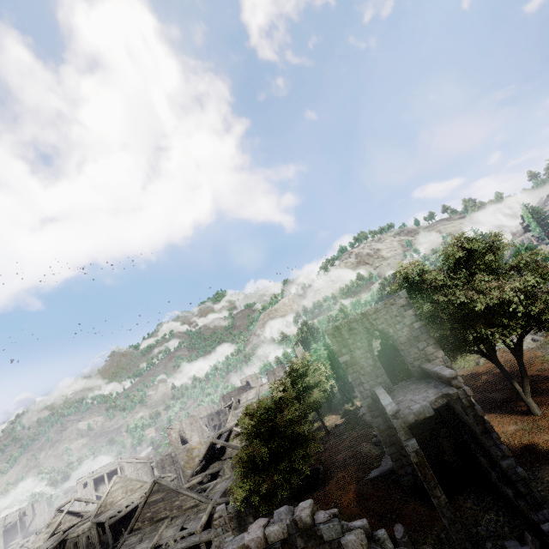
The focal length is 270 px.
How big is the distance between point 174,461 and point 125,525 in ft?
55.8

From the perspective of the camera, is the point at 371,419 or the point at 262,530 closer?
the point at 262,530

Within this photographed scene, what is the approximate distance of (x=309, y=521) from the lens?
772 centimetres

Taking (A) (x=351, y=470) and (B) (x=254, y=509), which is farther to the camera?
(A) (x=351, y=470)

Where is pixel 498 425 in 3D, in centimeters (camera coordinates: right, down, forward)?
(1449, 973, 1773)

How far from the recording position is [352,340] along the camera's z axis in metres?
18.8

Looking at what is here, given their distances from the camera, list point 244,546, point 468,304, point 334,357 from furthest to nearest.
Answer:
point 334,357 → point 468,304 → point 244,546

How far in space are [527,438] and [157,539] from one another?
85.0 feet

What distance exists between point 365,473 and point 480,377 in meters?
13.6

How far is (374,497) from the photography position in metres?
16.5

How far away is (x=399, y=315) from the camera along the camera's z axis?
60.4 feet

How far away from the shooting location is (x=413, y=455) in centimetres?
1146

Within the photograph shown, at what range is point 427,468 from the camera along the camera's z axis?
12.0 m

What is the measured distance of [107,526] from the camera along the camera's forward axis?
1254 inches

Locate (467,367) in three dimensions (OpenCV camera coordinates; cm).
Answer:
(1881, 905, 2669)

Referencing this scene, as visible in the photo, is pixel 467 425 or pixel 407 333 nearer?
pixel 467 425

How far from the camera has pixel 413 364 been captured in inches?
688

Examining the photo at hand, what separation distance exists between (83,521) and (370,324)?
45759 millimetres

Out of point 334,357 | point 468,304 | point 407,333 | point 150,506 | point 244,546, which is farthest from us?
point 334,357

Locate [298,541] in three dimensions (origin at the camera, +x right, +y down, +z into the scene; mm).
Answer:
(666, 7540, 7746)

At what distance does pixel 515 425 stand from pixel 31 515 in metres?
105

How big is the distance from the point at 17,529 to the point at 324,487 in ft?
308

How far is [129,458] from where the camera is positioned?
193 feet
